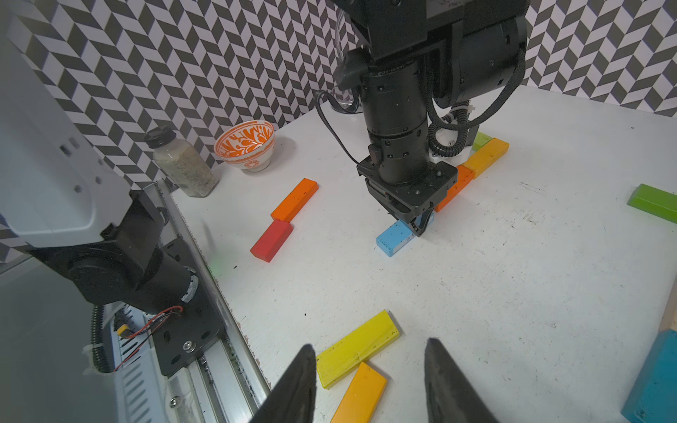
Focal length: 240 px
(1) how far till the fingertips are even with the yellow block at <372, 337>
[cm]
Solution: 10.8 centimetres forward.
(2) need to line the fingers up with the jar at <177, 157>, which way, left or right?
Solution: Should be left.
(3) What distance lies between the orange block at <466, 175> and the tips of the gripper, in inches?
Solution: 13.6 inches in a straight line.
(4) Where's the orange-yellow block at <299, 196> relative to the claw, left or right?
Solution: The answer is left.
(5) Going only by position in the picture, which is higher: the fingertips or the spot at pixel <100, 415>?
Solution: The fingertips are higher in the picture.
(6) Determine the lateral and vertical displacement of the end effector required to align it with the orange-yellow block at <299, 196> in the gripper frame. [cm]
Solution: Shift 9.3 centimetres left and 5.7 centimetres down.
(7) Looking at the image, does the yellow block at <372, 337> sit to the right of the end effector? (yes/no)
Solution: yes
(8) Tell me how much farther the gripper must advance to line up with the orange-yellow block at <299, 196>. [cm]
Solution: Something like 30.6 centimetres.
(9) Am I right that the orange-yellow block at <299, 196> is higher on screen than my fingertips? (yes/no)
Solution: Yes.
